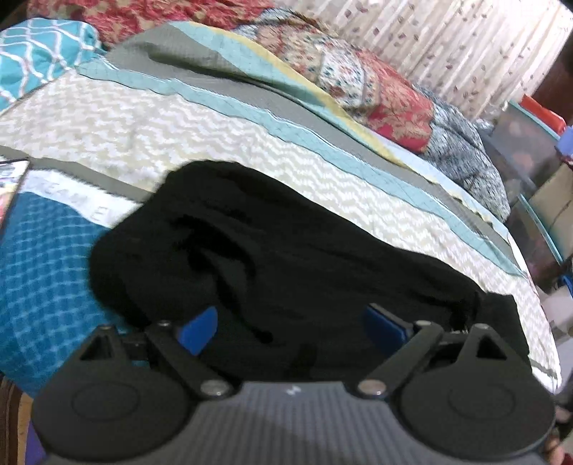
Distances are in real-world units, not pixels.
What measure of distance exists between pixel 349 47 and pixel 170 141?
89.5cm

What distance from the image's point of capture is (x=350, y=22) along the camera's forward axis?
3.206ft

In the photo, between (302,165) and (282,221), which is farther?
(302,165)

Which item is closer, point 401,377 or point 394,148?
point 401,377

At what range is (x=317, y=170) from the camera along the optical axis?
448mm

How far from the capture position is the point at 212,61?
53.1 cm

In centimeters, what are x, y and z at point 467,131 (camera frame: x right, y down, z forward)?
(71.1, -46.6, 84.7)

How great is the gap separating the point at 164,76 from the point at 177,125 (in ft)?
0.862

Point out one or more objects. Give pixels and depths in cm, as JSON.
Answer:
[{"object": "bed", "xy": [179, 143], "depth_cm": 32.2}]

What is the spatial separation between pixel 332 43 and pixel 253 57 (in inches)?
15.79

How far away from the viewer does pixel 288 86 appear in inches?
23.15

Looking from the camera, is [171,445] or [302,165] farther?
[302,165]

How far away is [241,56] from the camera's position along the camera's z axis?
21.85 inches

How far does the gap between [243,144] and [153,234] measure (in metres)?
0.275

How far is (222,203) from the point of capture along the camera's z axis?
8.52 inches

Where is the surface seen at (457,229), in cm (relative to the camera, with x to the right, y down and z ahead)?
(40.4, -3.9, 56.8)

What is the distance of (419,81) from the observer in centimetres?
119.5

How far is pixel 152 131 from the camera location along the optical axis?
0.315 m
